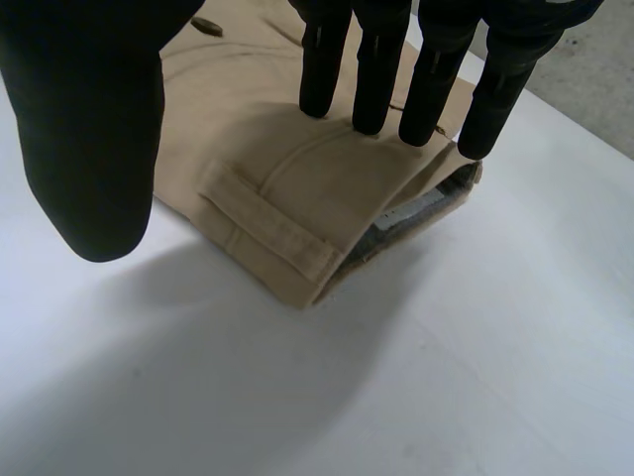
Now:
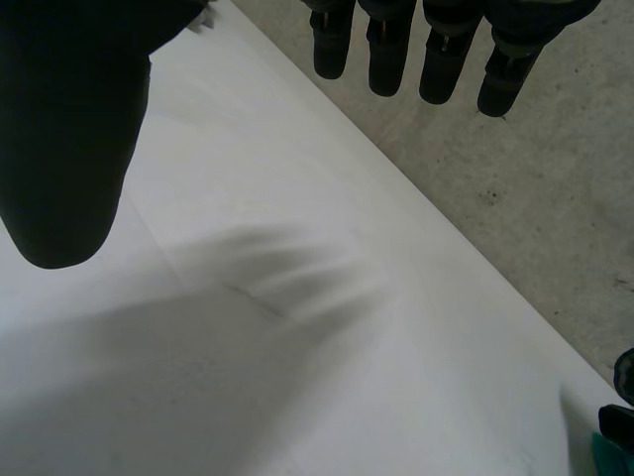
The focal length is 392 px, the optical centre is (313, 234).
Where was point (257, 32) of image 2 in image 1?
out of view
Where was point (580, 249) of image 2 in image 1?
out of view
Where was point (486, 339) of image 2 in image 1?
[588, 202]
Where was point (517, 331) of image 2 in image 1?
[620, 189]
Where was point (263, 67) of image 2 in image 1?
out of view
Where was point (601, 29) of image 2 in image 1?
out of view
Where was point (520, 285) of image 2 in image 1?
[615, 139]
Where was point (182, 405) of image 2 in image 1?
[330, 307]
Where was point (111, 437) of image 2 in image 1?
[285, 341]
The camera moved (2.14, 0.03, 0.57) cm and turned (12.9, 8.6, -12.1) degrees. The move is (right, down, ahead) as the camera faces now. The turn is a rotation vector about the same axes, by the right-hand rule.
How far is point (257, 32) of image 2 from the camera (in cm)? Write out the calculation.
In image 1: out of view, so can't triangulate
Estimated depth: about 78.8 cm
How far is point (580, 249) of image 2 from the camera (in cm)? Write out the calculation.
In image 1: out of view, so can't triangulate
Estimated depth: about 54.9 cm
